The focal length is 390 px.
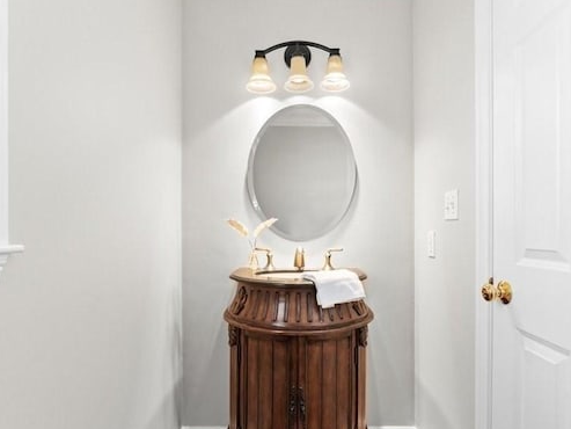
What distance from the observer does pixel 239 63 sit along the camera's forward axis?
7.04 feet

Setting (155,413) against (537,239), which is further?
(155,413)

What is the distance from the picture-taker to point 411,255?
2.07 meters

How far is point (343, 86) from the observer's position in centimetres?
197

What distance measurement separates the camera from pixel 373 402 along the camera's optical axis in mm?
2046

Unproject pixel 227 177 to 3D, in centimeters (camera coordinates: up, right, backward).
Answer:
(19, -30, -212)

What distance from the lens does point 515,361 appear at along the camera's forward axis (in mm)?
1134

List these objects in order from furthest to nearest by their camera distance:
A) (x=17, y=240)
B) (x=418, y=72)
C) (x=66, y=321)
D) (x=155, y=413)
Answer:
(x=418, y=72) > (x=155, y=413) > (x=66, y=321) > (x=17, y=240)

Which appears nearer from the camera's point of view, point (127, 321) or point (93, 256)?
point (93, 256)

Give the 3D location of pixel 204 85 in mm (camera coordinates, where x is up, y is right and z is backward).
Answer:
(680, -426, -2148)

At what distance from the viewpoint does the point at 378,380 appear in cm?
205

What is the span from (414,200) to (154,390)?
5.13ft

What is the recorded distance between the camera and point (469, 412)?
4.48 ft

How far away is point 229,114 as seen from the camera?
2.13 meters

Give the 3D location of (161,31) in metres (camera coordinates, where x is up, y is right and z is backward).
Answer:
(0.82, -0.56, -1.85)

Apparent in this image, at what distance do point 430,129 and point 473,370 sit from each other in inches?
42.8

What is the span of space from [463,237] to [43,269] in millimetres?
1364

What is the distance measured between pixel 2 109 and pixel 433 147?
1591 mm

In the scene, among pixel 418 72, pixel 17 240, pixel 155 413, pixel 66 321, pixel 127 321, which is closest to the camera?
pixel 17 240

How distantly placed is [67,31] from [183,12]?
1203 mm

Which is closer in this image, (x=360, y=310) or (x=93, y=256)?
(x=93, y=256)

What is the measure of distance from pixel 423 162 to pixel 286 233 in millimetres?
784

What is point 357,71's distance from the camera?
2.12 metres
